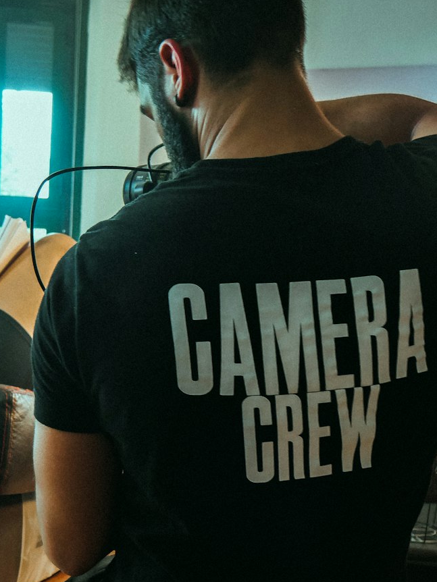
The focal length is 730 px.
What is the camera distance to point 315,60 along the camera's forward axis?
355 cm

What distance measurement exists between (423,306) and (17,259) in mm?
1016

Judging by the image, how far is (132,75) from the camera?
67 centimetres

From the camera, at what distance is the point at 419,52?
3.39 m

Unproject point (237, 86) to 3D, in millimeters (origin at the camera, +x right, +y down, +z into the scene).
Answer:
(14, -161, 587)

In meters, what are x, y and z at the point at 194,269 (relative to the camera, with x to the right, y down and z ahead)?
(-0.02, -0.01, 0.50)

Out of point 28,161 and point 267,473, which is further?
point 28,161

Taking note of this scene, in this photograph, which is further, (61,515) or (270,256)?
(61,515)

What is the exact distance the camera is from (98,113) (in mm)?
3676

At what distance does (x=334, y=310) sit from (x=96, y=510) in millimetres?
272

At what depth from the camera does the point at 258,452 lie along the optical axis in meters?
0.50

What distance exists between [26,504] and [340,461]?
0.89 meters

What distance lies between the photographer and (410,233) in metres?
0.54

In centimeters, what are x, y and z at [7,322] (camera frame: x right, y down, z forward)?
(-40, 6, 136)

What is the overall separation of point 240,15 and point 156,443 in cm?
34

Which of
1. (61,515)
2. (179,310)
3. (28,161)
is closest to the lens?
(179,310)

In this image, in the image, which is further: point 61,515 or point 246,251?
point 61,515

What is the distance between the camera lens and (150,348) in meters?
0.50

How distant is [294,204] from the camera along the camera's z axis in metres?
0.52

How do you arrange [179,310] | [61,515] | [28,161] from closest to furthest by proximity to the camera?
[179,310] → [61,515] → [28,161]

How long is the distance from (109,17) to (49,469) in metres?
3.47

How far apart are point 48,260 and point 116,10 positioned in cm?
262

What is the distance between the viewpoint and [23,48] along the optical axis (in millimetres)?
3726
